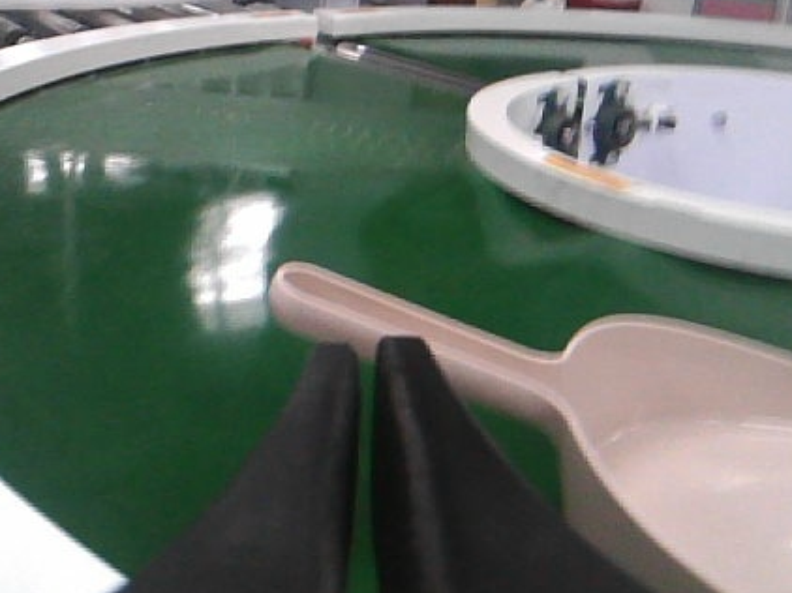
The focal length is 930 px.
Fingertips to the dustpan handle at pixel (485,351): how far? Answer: About 264 millimeters from the dustpan handle at pixel (485,351).
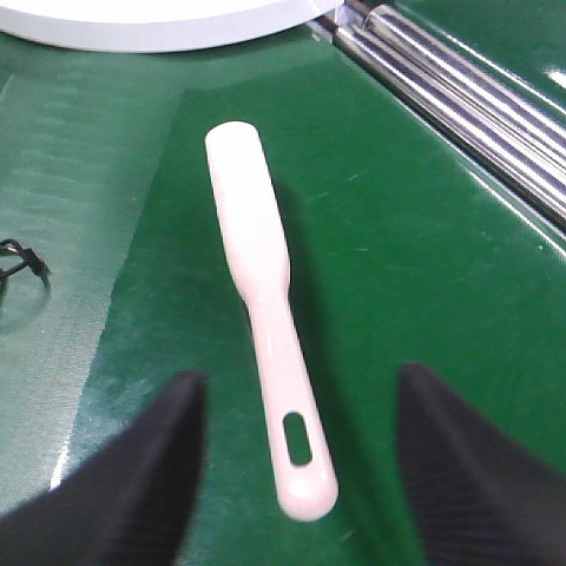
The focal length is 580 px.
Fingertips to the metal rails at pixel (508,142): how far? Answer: About 423 millimeters from the metal rails at pixel (508,142).
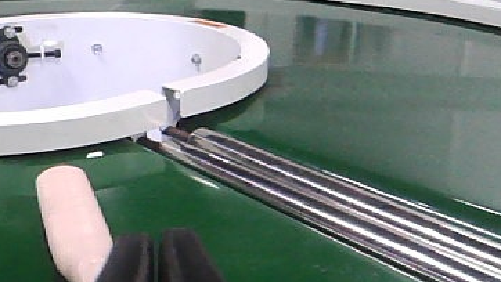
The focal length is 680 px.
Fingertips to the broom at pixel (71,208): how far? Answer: About 337 millimeters from the broom at pixel (71,208).
